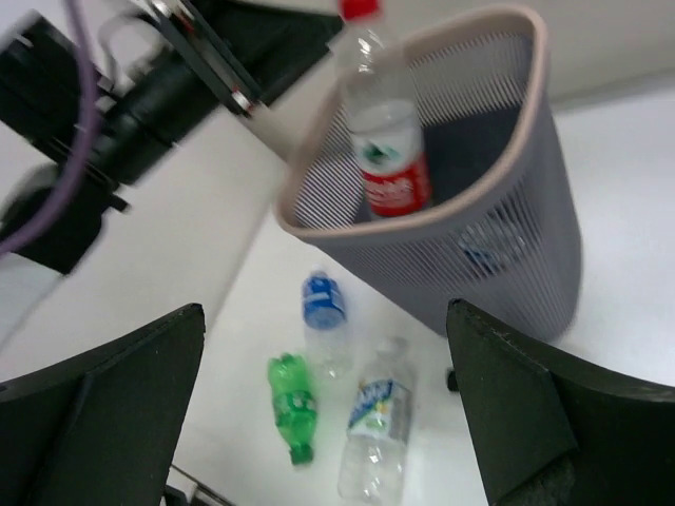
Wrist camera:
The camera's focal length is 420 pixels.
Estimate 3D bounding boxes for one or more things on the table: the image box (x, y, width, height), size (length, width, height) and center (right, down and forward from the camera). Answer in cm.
green plastic bottle: [268, 353, 49, 112], [14.9, 5.4, 5.4], [-6.0, 23.0, 61.5] cm
clear bottle blue label: [303, 276, 43, 54], [7.7, 5.5, 6.0], [-1.7, 8.4, 69.2] cm
blue plastic bottle: [302, 266, 51, 112], [17.1, 8.8, 5.9], [-2.8, 10.9, 68.2] cm

